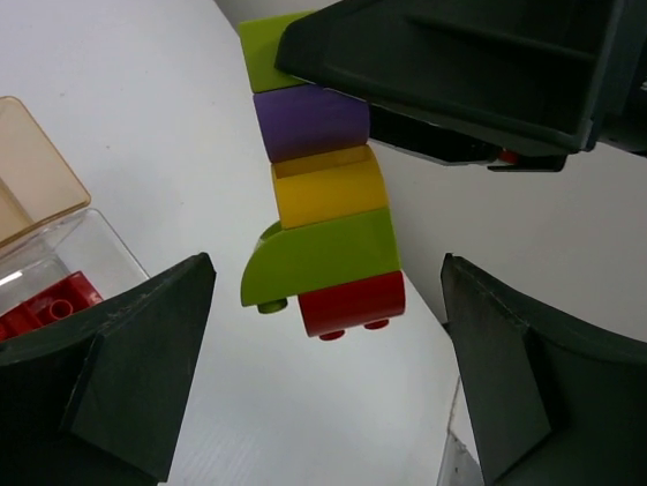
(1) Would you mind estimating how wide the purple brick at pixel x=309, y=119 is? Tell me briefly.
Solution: The true width of the purple brick at pixel x=309, y=119 is 1.9 centimeters.
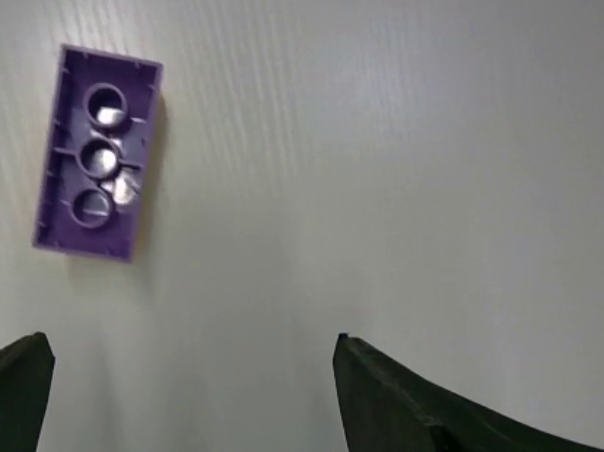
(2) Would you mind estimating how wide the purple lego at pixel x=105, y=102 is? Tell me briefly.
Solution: The true width of the purple lego at pixel x=105, y=102 is 3.1 centimeters.
